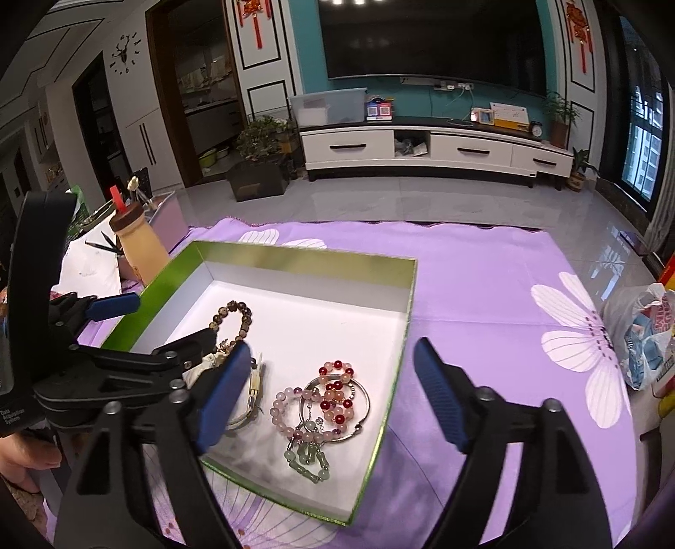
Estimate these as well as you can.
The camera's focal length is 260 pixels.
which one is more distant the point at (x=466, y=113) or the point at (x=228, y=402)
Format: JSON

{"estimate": "point at (x=466, y=113)"}

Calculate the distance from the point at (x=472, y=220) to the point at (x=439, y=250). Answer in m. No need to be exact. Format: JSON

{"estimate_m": 1.1}

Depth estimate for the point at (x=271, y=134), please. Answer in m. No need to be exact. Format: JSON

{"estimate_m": 1.7}

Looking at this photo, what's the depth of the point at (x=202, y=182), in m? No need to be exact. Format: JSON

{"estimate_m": 2.3}

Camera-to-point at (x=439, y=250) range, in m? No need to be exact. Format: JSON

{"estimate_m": 0.3}

